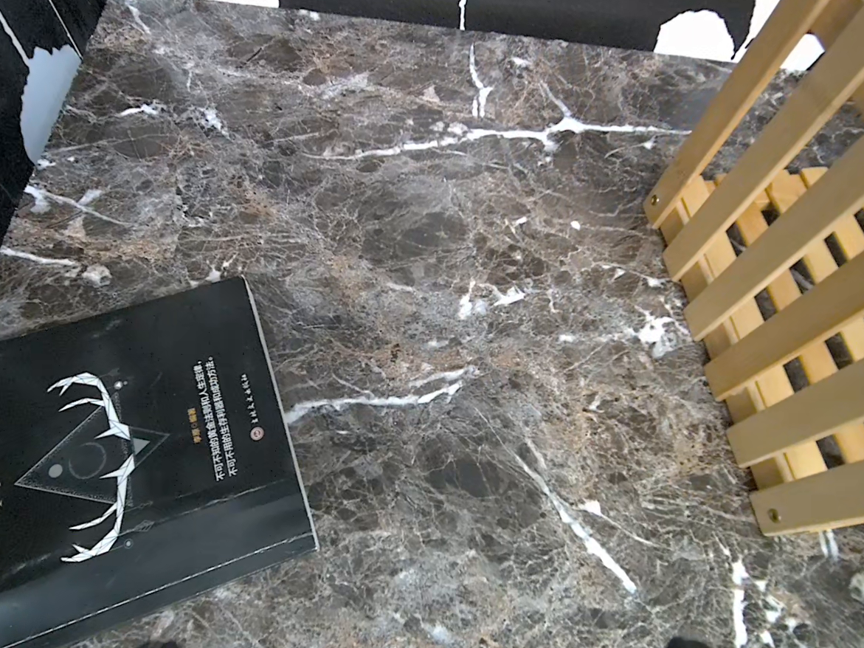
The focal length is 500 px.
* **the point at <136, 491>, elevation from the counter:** 1.6 centimeters
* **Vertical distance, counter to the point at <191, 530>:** 1.7 centimeters
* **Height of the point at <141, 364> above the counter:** 1.6 centimeters
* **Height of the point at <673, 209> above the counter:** 1.6 centimeters
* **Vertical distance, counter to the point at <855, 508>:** 5.2 centimeters
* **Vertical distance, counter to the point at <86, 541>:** 1.6 centimeters
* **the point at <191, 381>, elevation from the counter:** 1.6 centimeters
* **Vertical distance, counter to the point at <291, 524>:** 1.6 centimeters
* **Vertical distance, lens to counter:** 26.1 centimeters
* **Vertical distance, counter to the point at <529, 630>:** 0.0 centimeters
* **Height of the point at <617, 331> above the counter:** 0.0 centimeters
